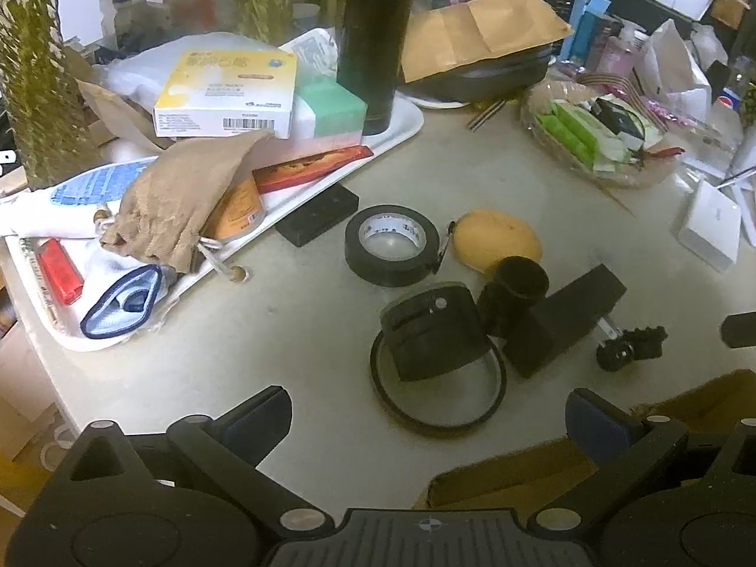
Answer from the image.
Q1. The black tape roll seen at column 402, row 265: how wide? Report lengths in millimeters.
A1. 71 mm

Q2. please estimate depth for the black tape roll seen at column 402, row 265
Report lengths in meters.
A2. 0.316 m

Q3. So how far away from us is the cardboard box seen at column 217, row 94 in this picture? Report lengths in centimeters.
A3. 28.2 cm

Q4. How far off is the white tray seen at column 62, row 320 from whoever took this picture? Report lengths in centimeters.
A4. 22.6 cm

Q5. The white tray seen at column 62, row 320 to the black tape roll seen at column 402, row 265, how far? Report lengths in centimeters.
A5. 26.2 cm

